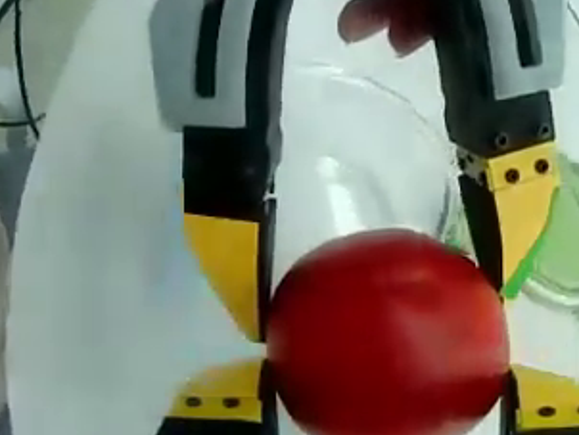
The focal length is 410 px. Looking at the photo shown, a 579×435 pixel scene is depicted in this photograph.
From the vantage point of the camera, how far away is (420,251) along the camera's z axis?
0.348ft

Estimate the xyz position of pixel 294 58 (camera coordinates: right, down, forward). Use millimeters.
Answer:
(-1, -149, 367)

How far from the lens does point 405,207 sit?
28.8 cm

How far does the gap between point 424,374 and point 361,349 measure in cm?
1.6

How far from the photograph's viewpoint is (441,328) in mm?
92

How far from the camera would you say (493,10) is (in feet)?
0.263

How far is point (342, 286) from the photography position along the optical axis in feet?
0.334

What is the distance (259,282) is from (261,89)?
0.177 feet

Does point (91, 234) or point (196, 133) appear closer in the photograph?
point (196, 133)

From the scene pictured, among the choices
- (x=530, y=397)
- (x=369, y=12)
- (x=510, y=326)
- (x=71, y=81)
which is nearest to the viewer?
(x=530, y=397)

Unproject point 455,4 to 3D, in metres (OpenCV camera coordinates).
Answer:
(0.040, -0.055, 0.087)

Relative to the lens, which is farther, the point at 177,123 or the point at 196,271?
the point at 196,271

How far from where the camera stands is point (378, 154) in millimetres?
312

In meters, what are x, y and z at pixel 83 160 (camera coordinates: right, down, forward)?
(-0.166, -0.039, 0.289)

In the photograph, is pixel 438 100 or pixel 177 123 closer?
pixel 177 123

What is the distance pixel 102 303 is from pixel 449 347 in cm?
21.7

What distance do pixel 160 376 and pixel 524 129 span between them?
0.221 m

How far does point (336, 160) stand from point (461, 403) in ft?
0.772

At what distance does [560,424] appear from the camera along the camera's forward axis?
2.63 inches

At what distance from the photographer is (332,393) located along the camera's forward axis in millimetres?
96

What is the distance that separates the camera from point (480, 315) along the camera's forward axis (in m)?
0.096

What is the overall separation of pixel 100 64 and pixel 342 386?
370 millimetres

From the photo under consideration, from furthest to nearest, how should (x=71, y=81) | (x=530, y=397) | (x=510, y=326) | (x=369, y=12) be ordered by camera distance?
(x=71, y=81)
(x=510, y=326)
(x=369, y=12)
(x=530, y=397)
